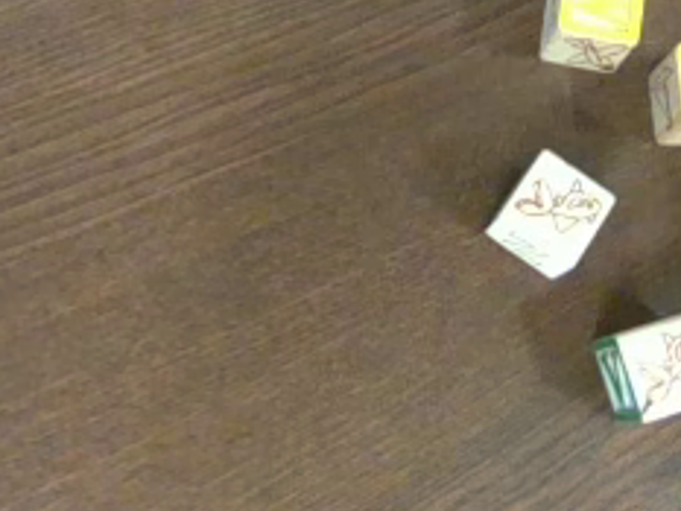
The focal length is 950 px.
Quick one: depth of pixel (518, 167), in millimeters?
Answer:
353 mm
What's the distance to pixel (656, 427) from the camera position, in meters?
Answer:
0.335 m
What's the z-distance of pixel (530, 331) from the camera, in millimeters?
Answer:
341 mm
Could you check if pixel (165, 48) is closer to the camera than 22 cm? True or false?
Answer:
False
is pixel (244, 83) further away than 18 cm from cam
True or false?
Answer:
True
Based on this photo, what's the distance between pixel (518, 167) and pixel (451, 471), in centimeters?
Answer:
11.4 cm
